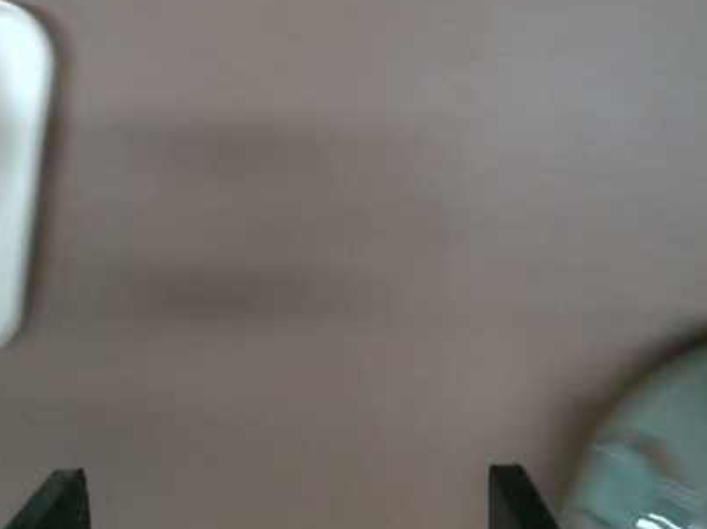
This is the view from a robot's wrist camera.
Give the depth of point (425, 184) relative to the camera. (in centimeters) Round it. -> approx. 39 centimeters
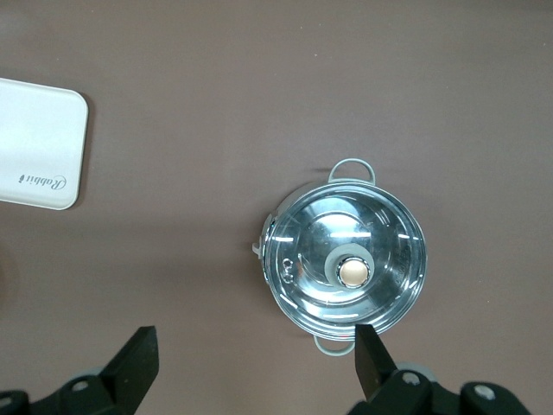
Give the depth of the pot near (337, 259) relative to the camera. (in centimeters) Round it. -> approx. 46 centimeters
